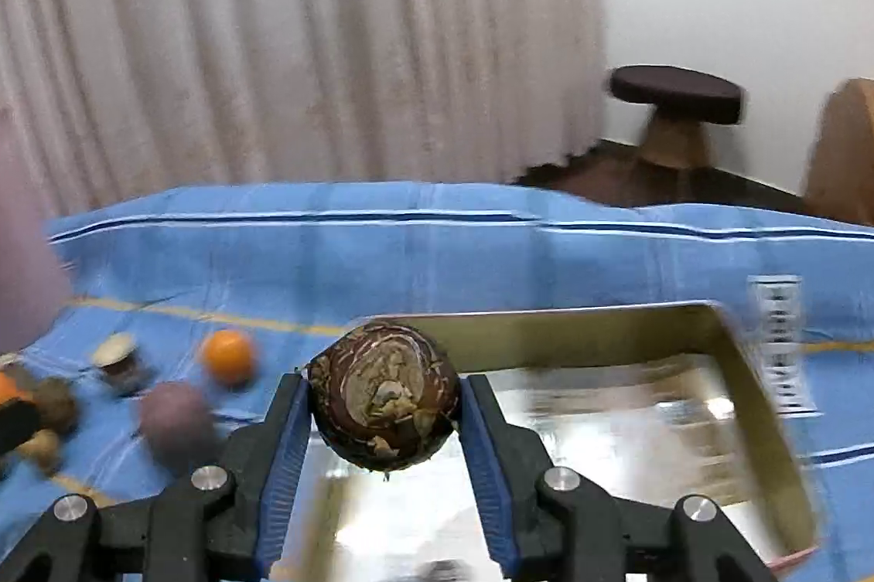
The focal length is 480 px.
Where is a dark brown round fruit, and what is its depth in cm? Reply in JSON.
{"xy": [385, 402], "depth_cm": 10.7}
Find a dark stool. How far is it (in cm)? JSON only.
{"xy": [677, 104], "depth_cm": 146.0}
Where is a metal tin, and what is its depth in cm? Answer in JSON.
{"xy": [770, 429], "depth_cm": 14.6}
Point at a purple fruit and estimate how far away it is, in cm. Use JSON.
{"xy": [175, 425], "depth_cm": 20.1}
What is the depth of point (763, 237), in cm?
22.9
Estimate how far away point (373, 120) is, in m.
1.344
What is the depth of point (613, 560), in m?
0.053
